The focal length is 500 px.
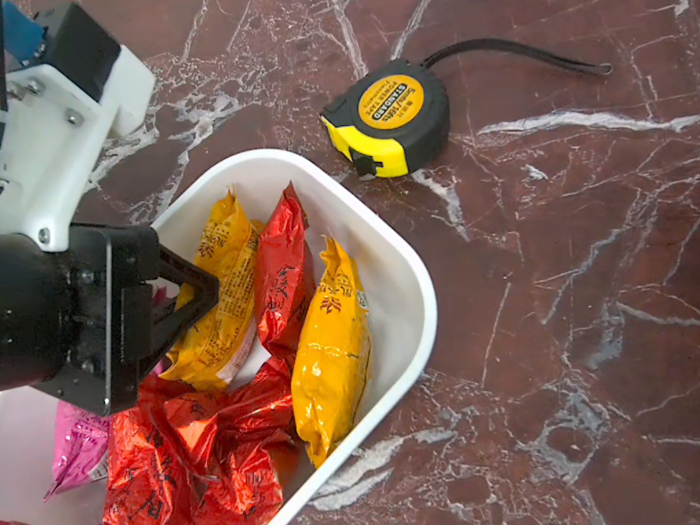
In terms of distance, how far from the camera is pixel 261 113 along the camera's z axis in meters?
0.388

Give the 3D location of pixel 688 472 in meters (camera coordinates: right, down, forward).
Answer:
(0.163, 0.096, 0.263)

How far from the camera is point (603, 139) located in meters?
0.336

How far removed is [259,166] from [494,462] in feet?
0.659

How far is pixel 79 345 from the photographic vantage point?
18.2cm

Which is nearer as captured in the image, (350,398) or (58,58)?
(58,58)

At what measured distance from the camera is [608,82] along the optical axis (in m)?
0.351

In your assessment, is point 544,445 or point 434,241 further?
point 434,241

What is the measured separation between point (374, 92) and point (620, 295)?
18.4 centimetres

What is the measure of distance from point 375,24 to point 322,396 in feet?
0.930

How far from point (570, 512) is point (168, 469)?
205 millimetres

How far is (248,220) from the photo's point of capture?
0.302 m

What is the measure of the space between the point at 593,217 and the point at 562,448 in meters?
0.127

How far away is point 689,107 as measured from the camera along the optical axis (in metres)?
0.335

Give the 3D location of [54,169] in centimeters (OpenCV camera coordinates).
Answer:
(-11.8, -3.4, 19.1)

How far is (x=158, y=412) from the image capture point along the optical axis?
262 mm

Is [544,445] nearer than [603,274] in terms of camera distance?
Yes

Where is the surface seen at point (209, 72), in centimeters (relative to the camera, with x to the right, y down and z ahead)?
(-11.8, -14.5, 41.3)

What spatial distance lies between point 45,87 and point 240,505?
0.192 meters

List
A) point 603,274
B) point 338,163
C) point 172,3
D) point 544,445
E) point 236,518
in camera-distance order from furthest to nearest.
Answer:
1. point 172,3
2. point 338,163
3. point 603,274
4. point 544,445
5. point 236,518

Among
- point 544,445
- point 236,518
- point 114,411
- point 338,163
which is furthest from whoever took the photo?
point 338,163

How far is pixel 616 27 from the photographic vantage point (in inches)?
14.40

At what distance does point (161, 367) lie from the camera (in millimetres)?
277
